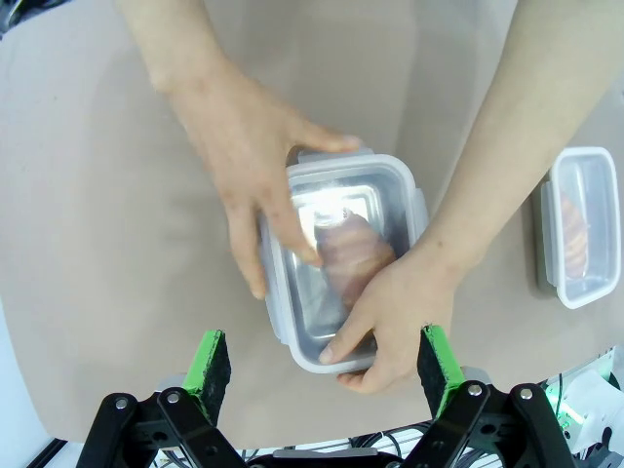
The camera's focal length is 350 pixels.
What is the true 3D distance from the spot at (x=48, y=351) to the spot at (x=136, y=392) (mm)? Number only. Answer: 135
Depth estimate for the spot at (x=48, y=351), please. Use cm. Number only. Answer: 34.8
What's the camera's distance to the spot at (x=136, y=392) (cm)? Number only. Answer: 36.2
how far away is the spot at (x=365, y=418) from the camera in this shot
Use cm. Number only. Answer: 38.7
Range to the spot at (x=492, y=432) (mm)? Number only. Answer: 89
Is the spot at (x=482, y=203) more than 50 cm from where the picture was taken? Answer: No.
